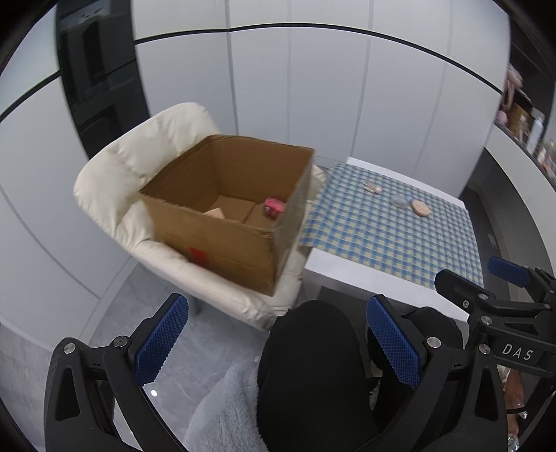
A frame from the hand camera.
Which is nearer in depth, point (393, 129) or point (125, 306)?
A. point (393, 129)
B. point (125, 306)
Answer: B. point (125, 306)
how far away is point (208, 114) from the camera in this shot
A. 256.4 cm
B. 62.1 cm
C. 159.8 cm
D. 99.6 cm
Answer: B. 62.1 cm
Could you work out the distance between point (125, 306) and point (208, 114)?
A. 411.4 cm
B. 198.3 cm
C. 95.6 cm
Answer: C. 95.6 cm
How far apart, point to point, are point (324, 241) and point (434, 207)?
A. 26.0 cm
B. 46.6 cm
Answer: B. 46.6 cm
How far is point (376, 314) from where the picture was taken?
A. 6.0 cm
B. 9.7 cm
C. 15.7 cm
Answer: B. 9.7 cm
Distance, point (376, 314) to point (288, 78)?
A. 241.8 cm
B. 145.3 cm
C. 87.3 cm
D. 402.4 cm
Answer: B. 145.3 cm
